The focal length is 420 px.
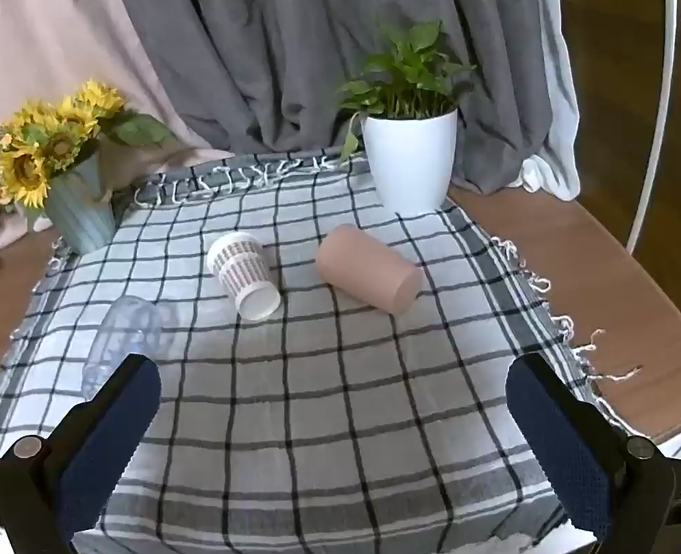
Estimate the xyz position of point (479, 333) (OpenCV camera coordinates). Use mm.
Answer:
(145, 61, 425)

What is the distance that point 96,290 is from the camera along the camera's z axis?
1.817ft

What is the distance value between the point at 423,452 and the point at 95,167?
2.015ft

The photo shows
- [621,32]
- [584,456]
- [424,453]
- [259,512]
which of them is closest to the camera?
[584,456]

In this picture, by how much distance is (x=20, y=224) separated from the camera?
72.9 cm

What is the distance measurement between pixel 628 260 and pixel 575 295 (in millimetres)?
123

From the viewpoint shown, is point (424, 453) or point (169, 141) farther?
point (169, 141)

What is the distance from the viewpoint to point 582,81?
498mm

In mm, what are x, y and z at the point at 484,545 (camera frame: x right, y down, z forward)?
(131, 248, 314)

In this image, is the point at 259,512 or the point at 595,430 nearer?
the point at 595,430

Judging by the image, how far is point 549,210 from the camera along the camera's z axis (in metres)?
0.592

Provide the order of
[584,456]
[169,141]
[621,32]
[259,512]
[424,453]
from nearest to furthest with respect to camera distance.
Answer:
1. [584,456]
2. [259,512]
3. [424,453]
4. [621,32]
5. [169,141]

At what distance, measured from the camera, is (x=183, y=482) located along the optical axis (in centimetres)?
32.8

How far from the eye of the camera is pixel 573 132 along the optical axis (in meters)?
0.549

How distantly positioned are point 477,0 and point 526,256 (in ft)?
1.152

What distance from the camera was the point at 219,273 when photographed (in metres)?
0.482

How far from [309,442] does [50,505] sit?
318mm

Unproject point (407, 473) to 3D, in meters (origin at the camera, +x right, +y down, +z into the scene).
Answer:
(0.055, 0.164, 0.321)

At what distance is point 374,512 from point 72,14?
78.7 centimetres

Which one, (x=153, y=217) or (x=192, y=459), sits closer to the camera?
(x=192, y=459)

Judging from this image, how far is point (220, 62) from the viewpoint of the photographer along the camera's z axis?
23.66 inches

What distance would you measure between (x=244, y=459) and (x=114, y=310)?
28.4cm

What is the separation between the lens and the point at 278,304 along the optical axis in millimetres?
490
